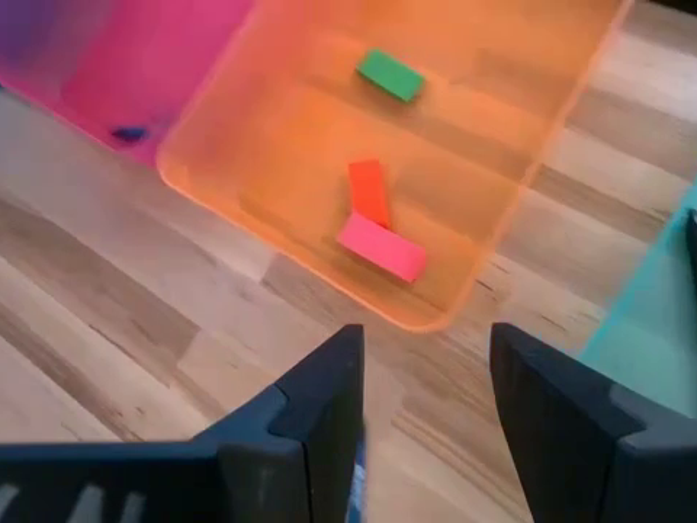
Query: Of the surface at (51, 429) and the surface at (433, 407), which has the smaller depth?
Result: The surface at (433, 407) is nearer.
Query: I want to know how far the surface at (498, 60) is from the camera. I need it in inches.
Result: Somewhere near 11.7 inches.
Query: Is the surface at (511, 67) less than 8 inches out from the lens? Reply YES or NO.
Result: NO.
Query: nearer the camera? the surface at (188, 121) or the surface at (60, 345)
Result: The surface at (188, 121), by the look of it.
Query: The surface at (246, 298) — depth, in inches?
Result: Around 12.3 inches.
